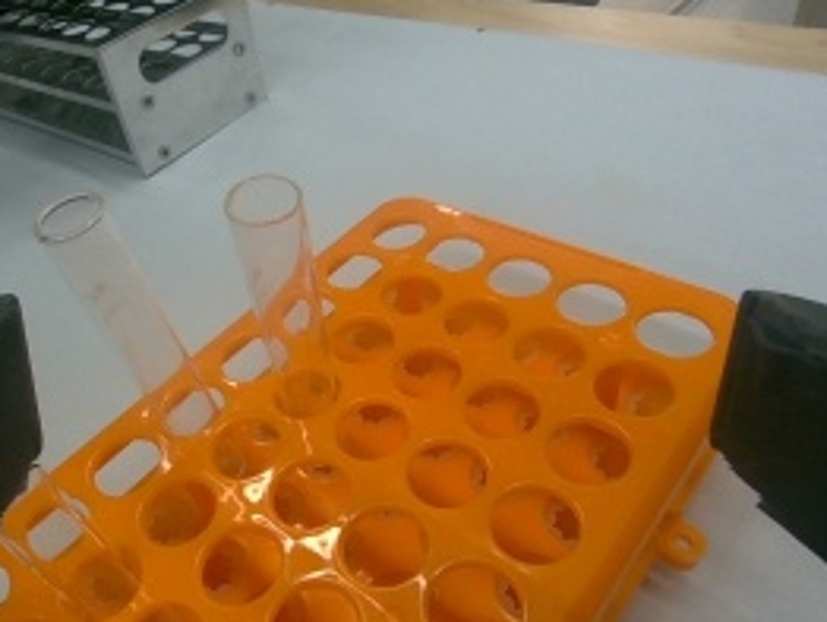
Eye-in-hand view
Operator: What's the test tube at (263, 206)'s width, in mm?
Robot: Best guess: 14 mm.
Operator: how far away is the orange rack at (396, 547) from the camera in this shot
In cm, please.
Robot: The orange rack at (396, 547) sits about 15.0 cm away.
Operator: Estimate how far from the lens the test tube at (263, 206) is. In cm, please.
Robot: Close to 13.5 cm.
